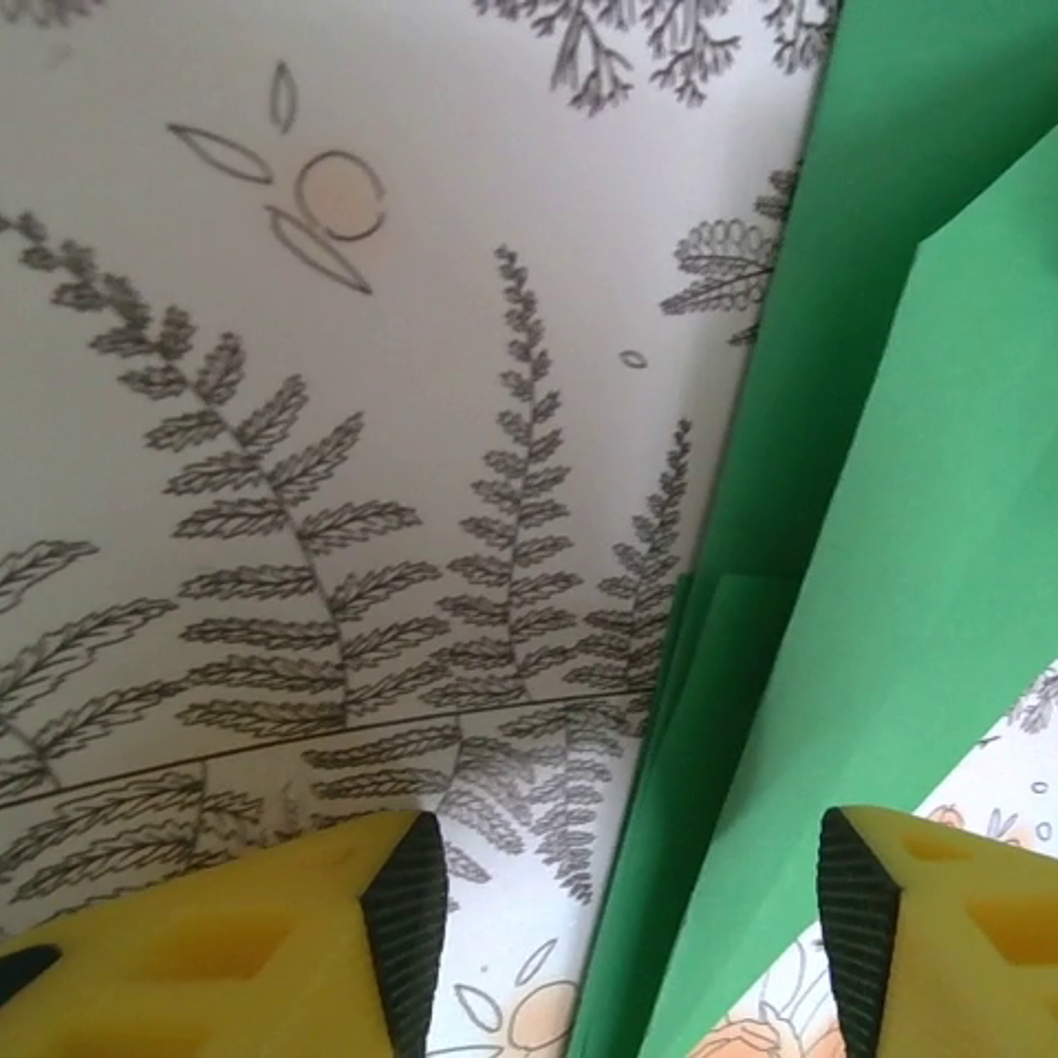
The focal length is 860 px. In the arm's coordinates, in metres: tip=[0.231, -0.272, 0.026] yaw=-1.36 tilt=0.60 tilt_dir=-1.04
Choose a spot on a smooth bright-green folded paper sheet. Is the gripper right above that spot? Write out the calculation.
Smooth bright-green folded paper sheet: at (962, 574)
Spot straight below the gripper: (575, 791)
Offset right in the image ≈ 0.059 m
Offset up in the image ≈ 0.018 m
Image right, in the arm's axes = (cos(yaw), sin(yaw)) = (cos(-1.36), sin(-1.36)) = (0.209, -0.978)
Image up, in the arm's axes = (-sin(yaw), cos(yaw)) = (0.978, 0.209)
Move = offset right · image right + offset up · image up = 0.059 · (0.209, -0.978) + 0.018 · (0.978, 0.209) = (0.030, -0.054) m
New position = tip + move = (0.231, -0.272) + (0.030, -0.054) = (0.261, -0.326) m
Distance to move = √(0.030² + (-0.054)²) = 0.062 m
Lined up (within 0.02 m)? 0.062 ≥ 0.02, so no
